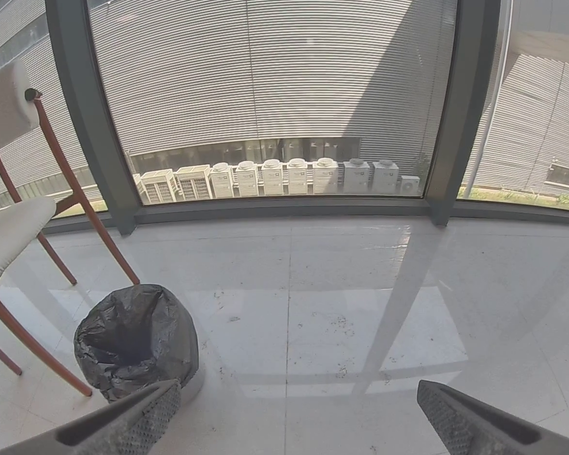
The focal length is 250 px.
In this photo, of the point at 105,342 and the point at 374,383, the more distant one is the point at 374,383.
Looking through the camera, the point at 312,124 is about 97.0 cm away.
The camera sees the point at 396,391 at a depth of 48.1 cm.
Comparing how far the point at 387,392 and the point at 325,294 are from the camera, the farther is the point at 325,294.
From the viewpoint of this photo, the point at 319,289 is 76.7 cm away.
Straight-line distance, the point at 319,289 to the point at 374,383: 33.3 cm.
